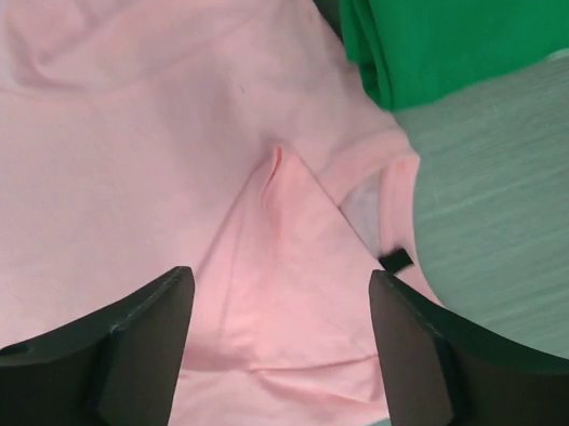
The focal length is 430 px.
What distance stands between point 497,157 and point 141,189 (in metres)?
0.236

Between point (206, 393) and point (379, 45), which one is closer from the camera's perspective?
point (379, 45)

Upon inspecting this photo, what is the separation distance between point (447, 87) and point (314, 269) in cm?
14.2

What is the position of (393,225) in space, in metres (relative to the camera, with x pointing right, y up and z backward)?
(0.074, -0.009, -0.287)

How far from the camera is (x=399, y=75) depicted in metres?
0.212

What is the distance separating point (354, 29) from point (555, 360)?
7.64 inches

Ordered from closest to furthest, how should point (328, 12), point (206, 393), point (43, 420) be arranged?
point (43, 420), point (328, 12), point (206, 393)

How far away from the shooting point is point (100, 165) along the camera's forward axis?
0.905 ft

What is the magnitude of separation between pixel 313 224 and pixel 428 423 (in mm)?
204

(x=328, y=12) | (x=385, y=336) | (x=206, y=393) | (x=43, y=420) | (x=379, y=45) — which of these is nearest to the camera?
(x=43, y=420)

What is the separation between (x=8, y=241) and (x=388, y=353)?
27.5cm

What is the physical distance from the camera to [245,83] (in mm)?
267

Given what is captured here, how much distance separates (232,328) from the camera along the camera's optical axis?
301 millimetres

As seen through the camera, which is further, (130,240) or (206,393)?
(206,393)

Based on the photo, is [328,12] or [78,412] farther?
[328,12]

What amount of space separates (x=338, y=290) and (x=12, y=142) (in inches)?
9.29

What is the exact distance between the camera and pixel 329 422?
0.319 meters

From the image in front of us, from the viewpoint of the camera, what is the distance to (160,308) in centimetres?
11.0

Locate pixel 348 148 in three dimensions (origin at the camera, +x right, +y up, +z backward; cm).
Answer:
(4.2, 4.2, -27.6)

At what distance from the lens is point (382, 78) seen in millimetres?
217

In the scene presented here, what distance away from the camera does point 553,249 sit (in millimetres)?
293

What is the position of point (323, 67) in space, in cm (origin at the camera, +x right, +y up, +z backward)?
(2.5, 9.0, -26.6)

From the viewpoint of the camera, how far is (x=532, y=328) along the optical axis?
305 mm
